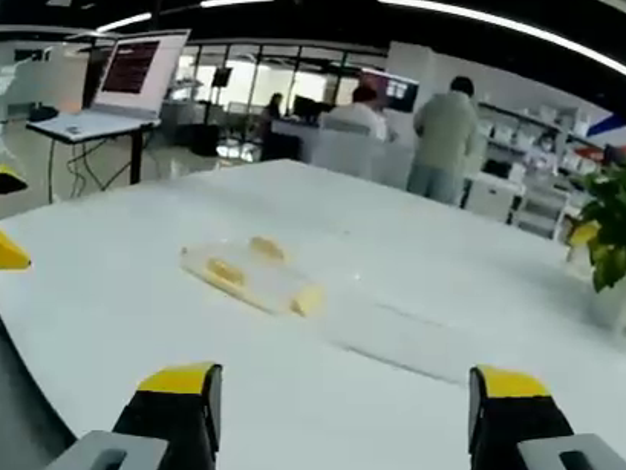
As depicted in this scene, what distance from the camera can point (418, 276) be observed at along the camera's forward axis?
0.529 metres

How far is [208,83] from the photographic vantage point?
17.141 feet

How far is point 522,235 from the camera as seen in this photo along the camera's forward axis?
0.967 m

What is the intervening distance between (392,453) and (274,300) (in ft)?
0.749

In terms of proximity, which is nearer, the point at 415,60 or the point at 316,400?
the point at 316,400

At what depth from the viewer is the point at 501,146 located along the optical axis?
15.787ft

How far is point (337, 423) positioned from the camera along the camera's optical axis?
0.237 metres

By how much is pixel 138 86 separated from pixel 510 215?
9.922 ft

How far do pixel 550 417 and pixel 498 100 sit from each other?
6347 mm

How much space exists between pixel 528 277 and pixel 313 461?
2.065 ft

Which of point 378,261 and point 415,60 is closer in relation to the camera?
point 378,261

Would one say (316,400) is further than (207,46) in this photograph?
No

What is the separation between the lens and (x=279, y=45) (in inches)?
219.97

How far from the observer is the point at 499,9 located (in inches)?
119.31

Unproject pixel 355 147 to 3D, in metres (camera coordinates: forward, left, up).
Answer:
(1.554, -0.209, 0.431)

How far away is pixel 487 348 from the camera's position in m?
0.356

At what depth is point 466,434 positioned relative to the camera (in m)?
0.229

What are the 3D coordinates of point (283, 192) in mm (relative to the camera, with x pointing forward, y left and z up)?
(866, 78, 115)

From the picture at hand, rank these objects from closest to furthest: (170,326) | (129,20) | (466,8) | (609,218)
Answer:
(170,326) → (609,218) → (466,8) → (129,20)

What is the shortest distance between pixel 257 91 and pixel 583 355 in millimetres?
6421

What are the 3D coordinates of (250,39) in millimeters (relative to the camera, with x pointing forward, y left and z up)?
(5505, 1308, 3850)

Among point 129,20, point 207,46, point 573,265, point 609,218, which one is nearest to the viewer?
point 609,218

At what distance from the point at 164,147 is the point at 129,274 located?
5.238 metres
